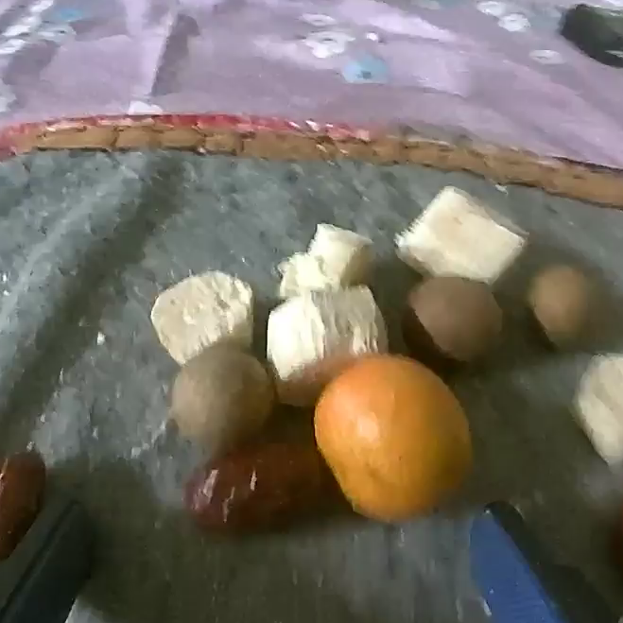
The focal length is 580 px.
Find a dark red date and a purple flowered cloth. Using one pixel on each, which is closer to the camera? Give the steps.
Dark red date: at (258, 488), depth ≈ 11.1 cm
Purple flowered cloth: at (416, 23), depth ≈ 24.5 cm
Comparison: 11.1 < 24.5
Answer: dark red date
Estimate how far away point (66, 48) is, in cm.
25.2
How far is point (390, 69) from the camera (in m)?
0.23
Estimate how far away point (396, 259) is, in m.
0.16
